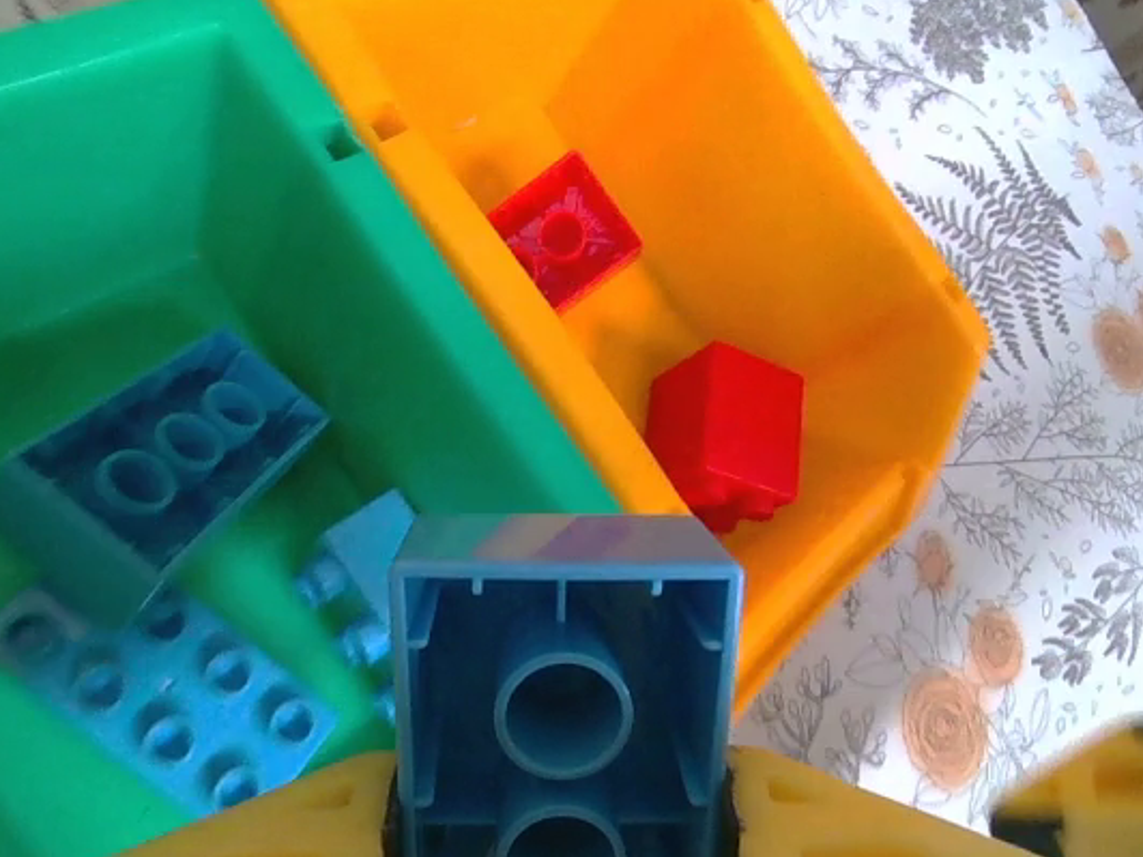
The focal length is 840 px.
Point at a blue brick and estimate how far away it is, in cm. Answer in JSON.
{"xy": [114, 497], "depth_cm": 14.2}
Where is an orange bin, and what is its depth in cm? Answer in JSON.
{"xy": [473, 78], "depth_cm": 21.1}
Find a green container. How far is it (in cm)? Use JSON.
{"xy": [95, 187], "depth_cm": 15.1}
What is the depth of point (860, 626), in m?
0.271
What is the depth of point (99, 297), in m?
0.186
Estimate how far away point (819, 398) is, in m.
0.237
